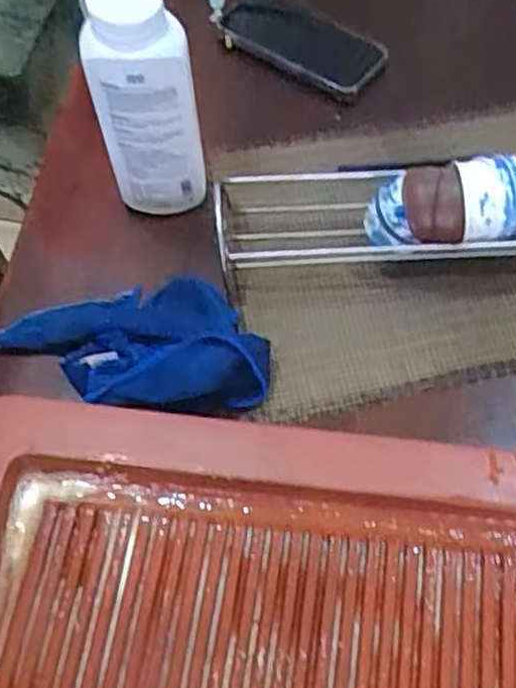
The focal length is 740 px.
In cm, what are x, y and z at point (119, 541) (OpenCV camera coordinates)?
(-9.1, 13.1, 49.1)

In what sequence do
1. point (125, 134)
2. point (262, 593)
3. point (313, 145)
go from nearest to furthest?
point (262, 593) < point (125, 134) < point (313, 145)

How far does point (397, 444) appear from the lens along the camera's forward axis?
50.3 centimetres

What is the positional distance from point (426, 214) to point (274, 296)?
0.15 metres

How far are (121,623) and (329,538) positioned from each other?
14.4cm

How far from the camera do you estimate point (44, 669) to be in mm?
457

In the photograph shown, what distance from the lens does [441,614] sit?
45.5cm

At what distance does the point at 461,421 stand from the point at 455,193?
0.586ft

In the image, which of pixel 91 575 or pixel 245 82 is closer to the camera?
pixel 91 575

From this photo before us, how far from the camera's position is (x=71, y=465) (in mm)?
517

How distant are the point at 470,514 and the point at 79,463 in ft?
0.89

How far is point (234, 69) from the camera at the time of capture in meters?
0.80

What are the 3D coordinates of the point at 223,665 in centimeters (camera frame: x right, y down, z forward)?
(-2.2, 20.0, 44.9)

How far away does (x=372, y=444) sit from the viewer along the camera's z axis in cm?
50.5

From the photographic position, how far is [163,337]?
0.56 meters

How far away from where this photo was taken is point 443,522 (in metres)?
0.49

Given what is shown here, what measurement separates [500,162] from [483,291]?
0.351 ft

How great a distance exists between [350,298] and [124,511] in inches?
10.30

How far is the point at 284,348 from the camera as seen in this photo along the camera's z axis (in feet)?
1.99

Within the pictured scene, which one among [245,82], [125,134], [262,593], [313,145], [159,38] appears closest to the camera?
[262,593]

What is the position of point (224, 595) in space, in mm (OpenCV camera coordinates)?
(-22, 163, 470)

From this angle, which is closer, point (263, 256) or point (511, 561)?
point (511, 561)

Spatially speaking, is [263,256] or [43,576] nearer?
[43,576]
